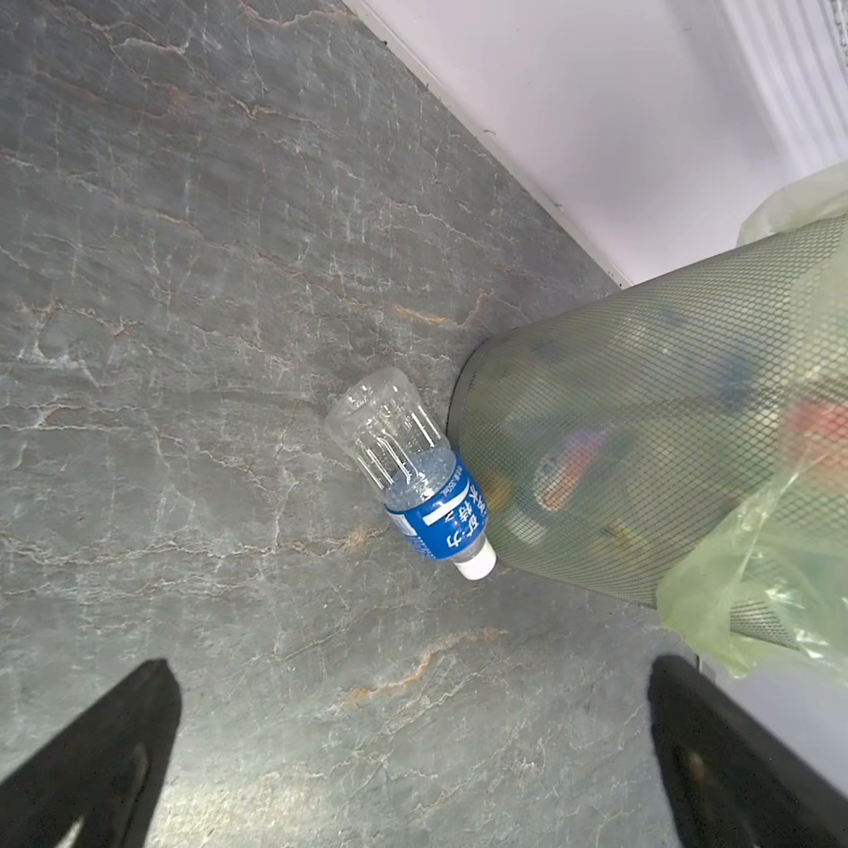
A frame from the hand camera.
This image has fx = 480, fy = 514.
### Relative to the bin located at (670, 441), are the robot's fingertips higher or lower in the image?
Lower.

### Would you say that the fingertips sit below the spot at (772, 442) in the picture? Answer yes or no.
Yes.

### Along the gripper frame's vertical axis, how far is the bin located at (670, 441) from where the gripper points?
Down: 3.8 centimeters.

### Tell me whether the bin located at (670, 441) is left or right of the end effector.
Right.

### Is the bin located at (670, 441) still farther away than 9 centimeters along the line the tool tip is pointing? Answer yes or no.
Yes.

